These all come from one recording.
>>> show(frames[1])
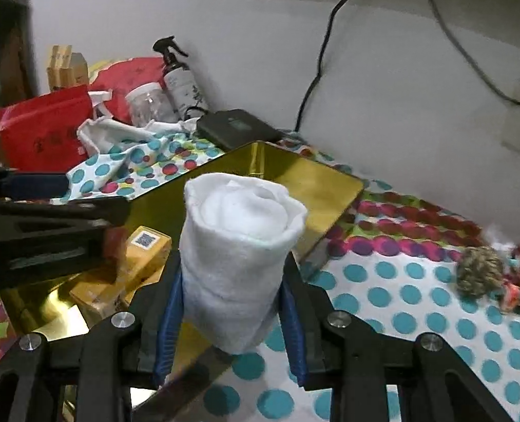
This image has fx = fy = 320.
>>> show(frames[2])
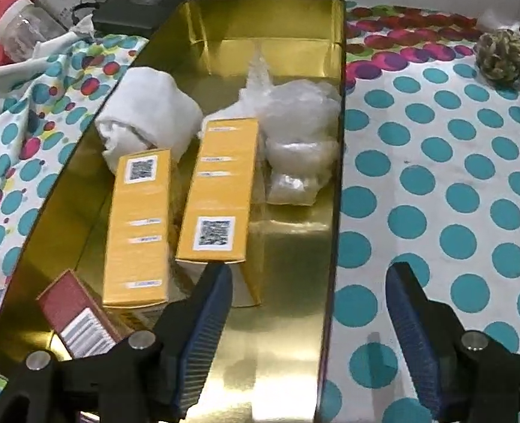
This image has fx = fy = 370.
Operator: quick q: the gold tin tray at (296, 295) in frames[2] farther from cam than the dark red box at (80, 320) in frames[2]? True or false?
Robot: true
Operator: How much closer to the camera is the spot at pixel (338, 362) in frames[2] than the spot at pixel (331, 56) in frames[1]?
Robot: 9.2 inches
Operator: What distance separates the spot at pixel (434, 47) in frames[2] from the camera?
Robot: 12.2 inches
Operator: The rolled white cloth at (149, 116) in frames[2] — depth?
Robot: 8.1 inches
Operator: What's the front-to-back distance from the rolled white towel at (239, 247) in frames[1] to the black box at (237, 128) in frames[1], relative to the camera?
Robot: 15.7 inches
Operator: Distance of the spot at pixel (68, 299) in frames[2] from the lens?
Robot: 6.5 inches
